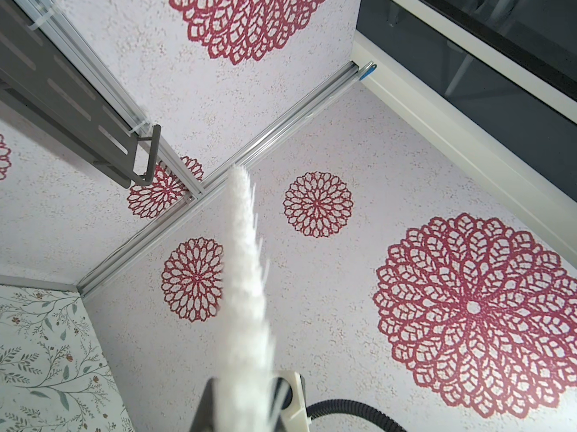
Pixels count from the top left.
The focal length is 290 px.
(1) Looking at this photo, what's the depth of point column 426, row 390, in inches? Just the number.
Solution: 24.6
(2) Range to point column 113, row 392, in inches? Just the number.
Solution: 22.9
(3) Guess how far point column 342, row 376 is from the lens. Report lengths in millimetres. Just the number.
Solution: 644
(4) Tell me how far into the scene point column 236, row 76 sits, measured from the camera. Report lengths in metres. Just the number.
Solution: 0.577
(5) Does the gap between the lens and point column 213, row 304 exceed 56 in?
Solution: no
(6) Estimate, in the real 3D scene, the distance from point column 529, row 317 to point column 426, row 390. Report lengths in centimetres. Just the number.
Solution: 23.2
